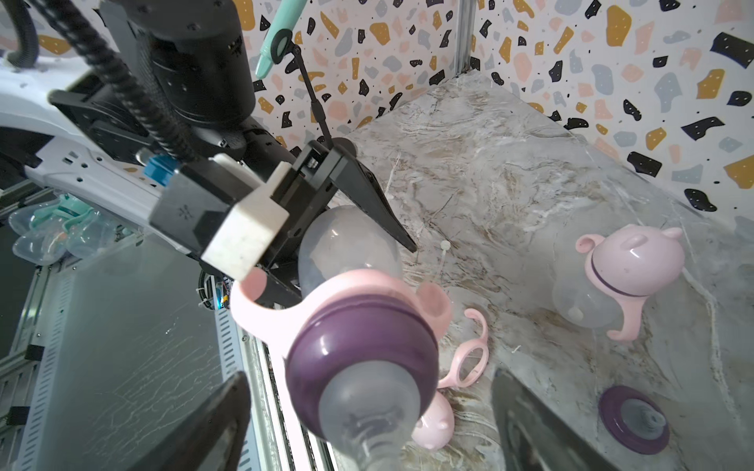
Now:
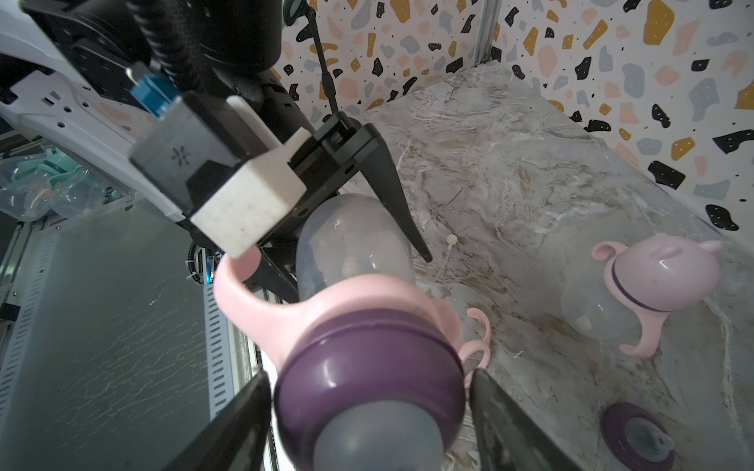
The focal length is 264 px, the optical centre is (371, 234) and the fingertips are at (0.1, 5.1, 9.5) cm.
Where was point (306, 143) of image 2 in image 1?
[287, 174]
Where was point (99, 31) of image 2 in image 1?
[110, 114]
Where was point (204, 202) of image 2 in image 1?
[209, 243]
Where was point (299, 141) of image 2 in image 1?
[280, 175]
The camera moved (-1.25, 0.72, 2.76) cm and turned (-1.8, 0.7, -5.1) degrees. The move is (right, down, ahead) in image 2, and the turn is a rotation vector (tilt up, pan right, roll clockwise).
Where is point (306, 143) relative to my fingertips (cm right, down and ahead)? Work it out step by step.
In image 1: (287, 174)
Lens distortion: small, but non-square pixels can throw off triangulation
Estimated depth ≈ 15.9 cm
Right of the camera ≈ -3.9 cm
Down from the camera ≈ -5.1 cm
Offset = (right, down, depth) − fingertips = (-3.9, -5.1, 15.9) − (0.1, 5.1, 9.5) = (-4.0, -10.2, 6.4) cm
Between the fingers? no
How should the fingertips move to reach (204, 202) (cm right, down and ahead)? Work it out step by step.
In image 1: (209, 243)
Lens distortion: small, but non-square pixels can throw off triangulation
Estimated depth ≈ 8.3 cm
Right of the camera = (x − centre x) × depth / focal length = (204 − 371) × 8.3 / 264 = -5.3 cm
Down from the camera = (y − centre y) × depth / focal length = (202 − 234) × 8.3 / 264 = -1.0 cm
Offset = (right, down, depth) − fingertips = (-5.3, -1.0, 8.3) − (0.1, 5.1, 9.5) = (-5.4, -6.1, -1.2) cm
Between the fingers? no
